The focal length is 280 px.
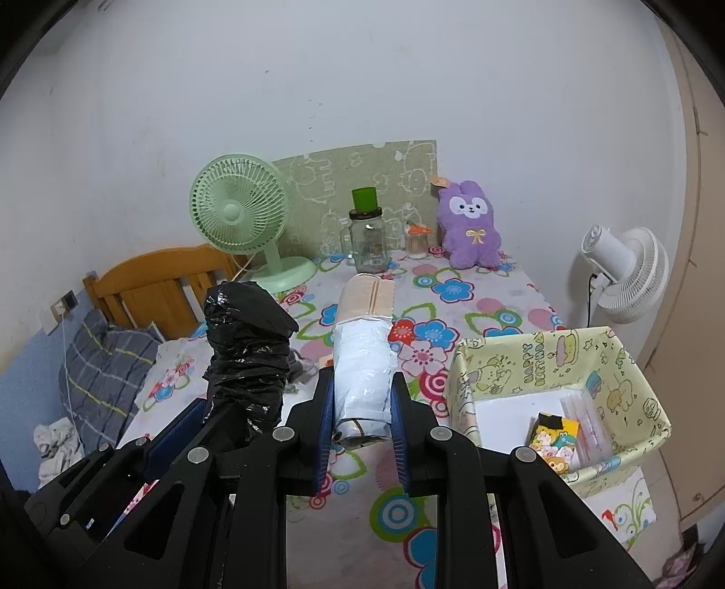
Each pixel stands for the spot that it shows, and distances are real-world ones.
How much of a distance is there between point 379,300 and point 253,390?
81mm

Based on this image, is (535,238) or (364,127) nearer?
(364,127)

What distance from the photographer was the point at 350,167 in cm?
62.5

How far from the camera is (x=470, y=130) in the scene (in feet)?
1.769

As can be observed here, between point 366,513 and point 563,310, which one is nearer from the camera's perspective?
point 366,513

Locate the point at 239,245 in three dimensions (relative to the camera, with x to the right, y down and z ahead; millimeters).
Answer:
(-248, -134, 523)

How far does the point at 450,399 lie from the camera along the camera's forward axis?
0.267 meters

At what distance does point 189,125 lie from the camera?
0.549 meters

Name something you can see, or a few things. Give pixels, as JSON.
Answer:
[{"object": "yellow cartoon-print open box", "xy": [603, 363]}]

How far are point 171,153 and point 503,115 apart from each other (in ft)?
3.038

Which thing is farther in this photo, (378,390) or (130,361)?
(130,361)

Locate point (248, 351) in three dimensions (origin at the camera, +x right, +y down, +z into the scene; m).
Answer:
(-0.061, 0.022, 0.143)

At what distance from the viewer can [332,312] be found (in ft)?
1.678

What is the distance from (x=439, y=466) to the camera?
6.9cm

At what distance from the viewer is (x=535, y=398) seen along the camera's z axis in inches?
10.71

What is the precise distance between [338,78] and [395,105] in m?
0.156

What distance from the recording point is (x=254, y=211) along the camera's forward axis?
1.571 ft

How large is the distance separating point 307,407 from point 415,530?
0.201 meters
